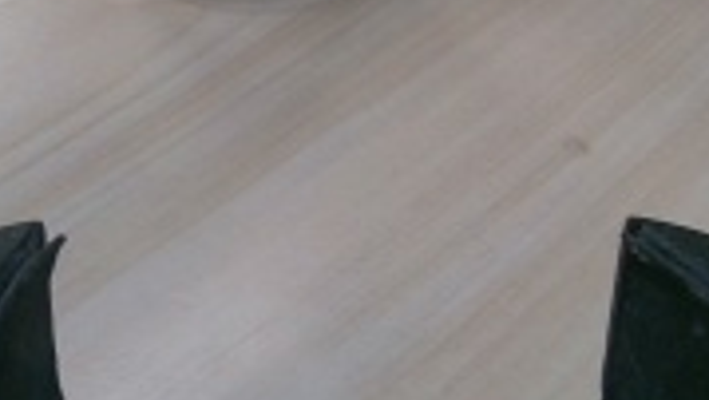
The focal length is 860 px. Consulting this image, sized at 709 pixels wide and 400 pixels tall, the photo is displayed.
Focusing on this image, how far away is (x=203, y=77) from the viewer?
0.628ft

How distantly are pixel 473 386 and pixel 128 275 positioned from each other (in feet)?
0.218

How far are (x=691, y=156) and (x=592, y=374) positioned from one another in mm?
71

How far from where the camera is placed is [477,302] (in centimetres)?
17.1

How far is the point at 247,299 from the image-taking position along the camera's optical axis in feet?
0.523

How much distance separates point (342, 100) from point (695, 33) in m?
0.107

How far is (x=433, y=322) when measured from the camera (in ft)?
0.546

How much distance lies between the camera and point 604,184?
7.86 inches

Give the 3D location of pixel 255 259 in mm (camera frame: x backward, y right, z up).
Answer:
(-165, -20, -12)

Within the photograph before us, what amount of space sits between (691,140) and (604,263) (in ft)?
0.163

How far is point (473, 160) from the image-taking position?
19.5cm

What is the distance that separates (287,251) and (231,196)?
0.66 inches

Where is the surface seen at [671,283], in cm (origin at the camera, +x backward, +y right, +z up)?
(-9.1, 3.2, -0.8)

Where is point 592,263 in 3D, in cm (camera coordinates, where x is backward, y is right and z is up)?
(-18.5, 4.8, -1.3)

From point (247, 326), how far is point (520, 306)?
5.5 centimetres

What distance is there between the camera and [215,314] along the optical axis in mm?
155

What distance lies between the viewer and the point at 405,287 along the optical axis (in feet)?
0.556

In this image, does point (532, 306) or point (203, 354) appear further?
point (532, 306)

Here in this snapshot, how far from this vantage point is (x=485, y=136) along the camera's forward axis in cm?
20.0
